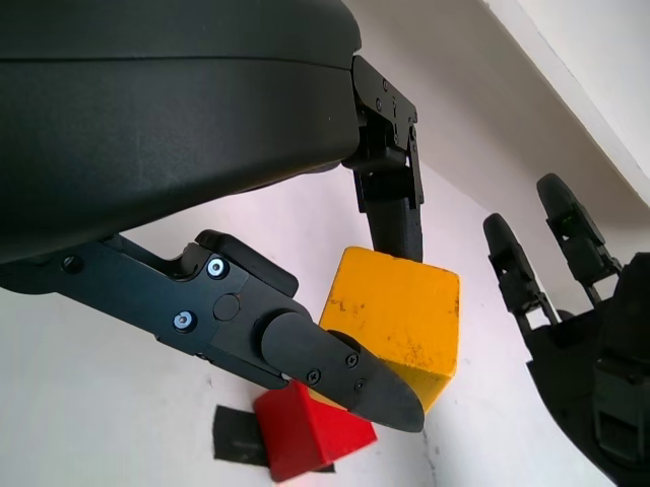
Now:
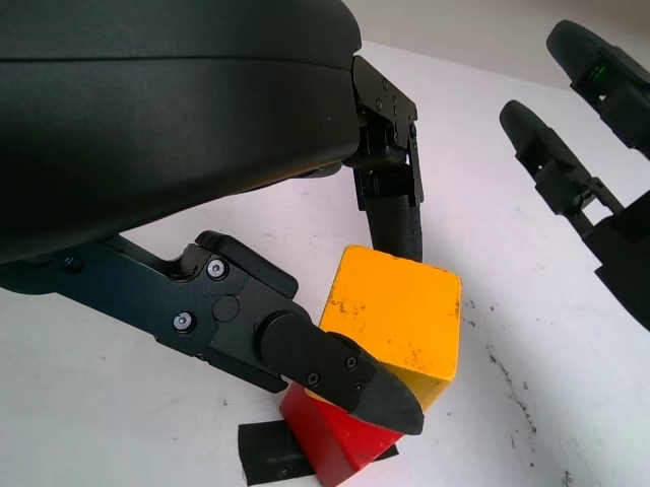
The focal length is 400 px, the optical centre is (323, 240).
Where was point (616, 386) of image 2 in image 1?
[495, 470]
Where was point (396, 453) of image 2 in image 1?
[331, 470]
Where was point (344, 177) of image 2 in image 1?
[333, 230]
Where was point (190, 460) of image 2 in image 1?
[172, 421]
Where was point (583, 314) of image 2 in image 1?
[482, 405]
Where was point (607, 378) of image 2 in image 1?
[490, 462]
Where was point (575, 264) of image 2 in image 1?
[484, 364]
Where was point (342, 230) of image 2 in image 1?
[324, 273]
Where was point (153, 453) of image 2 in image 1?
[143, 405]
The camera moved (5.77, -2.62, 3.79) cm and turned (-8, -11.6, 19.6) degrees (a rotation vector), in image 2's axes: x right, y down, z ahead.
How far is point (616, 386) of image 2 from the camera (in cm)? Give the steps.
Same point in image 1: (495, 470)
Lens distortion: small
With the camera's turn undone = (495, 470) rotated by (8, 11.6, -19.6) degrees = (652, 338)
Shift in y = 338 - 386 = -48 px
Pixels from centre = 338 - 240 = 98 px
Depth = (focal length × move down - pixels from centre × move ahead) / shift = (400 × (-2.62) - 98 × 3.79) / (-48) = (-1048 - 371.42) / (-48) = -1419.42 / (-48) = 29.6 cm
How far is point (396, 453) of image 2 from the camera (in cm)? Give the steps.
Same point in image 1: (331, 470)
Lens distortion: small
With the camera's turn undone = (331, 470) rotated by (8, 11.6, -19.6) degrees = (475, 381)
Shift in x = 475 - 396 = 79 px
Pixels from centre = 475 - 323 = 152 px
Depth = (focal length × move right - pixels from centre × move ahead) / shift = (400 × 5.77 - 152 × 3.79) / 79 = (2308 - 576.08) / 79 = 1731.92 / 79 = 21.9 cm
